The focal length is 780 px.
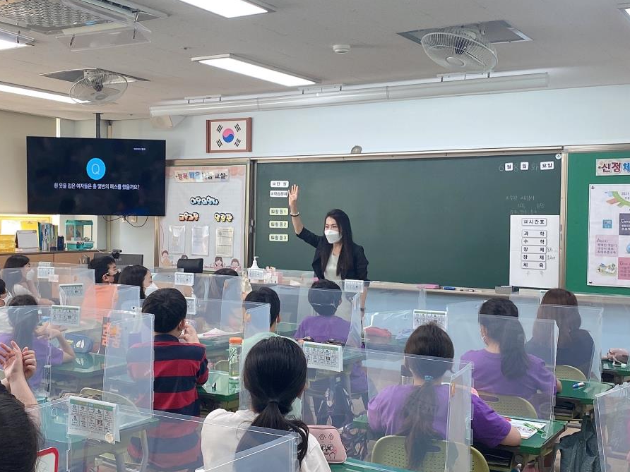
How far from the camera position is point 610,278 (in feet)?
22.9

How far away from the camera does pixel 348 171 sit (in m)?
8.17

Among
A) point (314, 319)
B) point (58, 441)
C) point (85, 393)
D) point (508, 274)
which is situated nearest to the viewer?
point (58, 441)

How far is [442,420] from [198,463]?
944 millimetres

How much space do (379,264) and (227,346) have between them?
3262mm

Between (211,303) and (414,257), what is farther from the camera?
(414,257)

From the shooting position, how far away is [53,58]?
590 centimetres

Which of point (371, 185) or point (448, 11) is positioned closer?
point (448, 11)

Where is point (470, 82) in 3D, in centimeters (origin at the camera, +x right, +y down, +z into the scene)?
(132, -131, 683)

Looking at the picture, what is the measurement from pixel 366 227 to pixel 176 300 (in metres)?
4.52

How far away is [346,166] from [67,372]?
4.50m

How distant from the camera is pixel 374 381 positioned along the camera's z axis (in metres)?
3.22

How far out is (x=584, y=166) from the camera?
23.2 feet

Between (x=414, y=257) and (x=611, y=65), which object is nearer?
(x=611, y=65)

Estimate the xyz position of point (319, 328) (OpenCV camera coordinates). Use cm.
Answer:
(2, 57, 483)

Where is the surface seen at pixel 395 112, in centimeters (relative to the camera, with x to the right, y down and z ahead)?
(80, -124, 794)

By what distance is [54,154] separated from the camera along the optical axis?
8798 millimetres

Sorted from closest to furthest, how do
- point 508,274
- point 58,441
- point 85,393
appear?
point 58,441 < point 85,393 < point 508,274

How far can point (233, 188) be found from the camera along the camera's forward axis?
8861 millimetres

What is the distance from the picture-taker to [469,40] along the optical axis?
472 centimetres

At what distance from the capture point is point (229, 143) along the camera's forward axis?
892 centimetres

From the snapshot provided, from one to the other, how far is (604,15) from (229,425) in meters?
3.55

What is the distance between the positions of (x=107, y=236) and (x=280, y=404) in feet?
27.0
